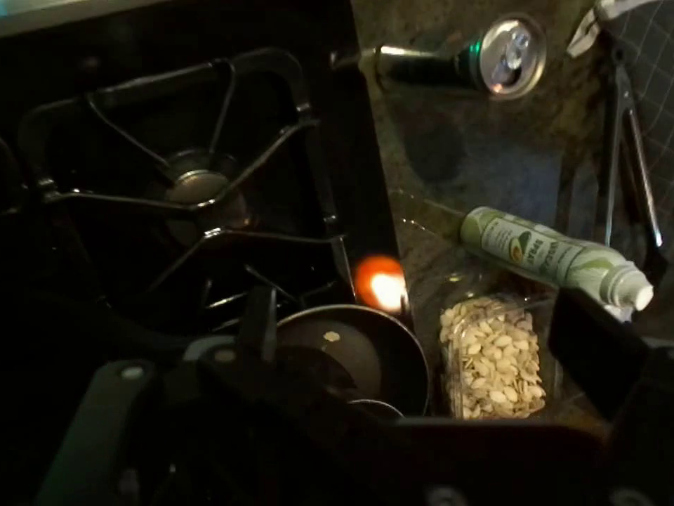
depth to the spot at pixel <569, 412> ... 64.6cm
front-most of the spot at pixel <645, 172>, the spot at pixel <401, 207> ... the spot at pixel <401, 207>
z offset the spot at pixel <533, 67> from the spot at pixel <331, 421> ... 29.1cm
